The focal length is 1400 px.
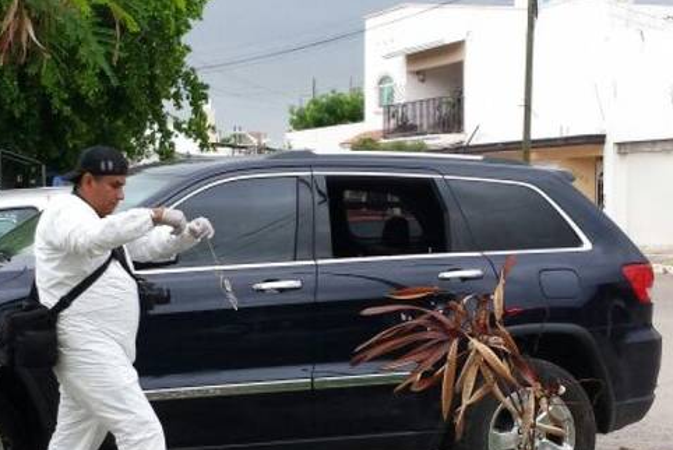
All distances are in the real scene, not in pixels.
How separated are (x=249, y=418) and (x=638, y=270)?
2299 mm

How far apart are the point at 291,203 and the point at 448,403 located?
455 cm

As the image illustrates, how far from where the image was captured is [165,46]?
841 inches

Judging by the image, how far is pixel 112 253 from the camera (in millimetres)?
5842

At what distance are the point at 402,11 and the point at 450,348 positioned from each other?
170ft

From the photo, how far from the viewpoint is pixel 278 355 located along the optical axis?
655 cm

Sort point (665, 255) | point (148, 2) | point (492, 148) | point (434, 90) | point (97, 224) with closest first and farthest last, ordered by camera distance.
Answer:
1. point (148, 2)
2. point (97, 224)
3. point (665, 255)
4. point (492, 148)
5. point (434, 90)

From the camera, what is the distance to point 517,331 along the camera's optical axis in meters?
6.97

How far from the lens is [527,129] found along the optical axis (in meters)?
33.4

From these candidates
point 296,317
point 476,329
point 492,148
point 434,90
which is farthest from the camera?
point 434,90

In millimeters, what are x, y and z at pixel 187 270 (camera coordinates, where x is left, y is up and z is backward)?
(695, -212, -6495)

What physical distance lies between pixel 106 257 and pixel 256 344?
40.3 inches

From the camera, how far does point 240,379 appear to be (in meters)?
6.43

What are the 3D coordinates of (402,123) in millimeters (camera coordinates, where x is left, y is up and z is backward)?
(-2371, 3638, -50733)

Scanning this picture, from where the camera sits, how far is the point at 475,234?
285 inches

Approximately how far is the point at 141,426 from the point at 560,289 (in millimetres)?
2452

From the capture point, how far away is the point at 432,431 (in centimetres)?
680

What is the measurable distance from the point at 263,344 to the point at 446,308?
373cm

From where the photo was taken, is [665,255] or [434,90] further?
[434,90]

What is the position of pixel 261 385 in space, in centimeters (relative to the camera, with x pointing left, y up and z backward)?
(35, -74, -645)

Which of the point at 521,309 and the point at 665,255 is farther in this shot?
the point at 665,255

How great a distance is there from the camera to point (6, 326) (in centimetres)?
572

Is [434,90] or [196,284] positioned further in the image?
[434,90]
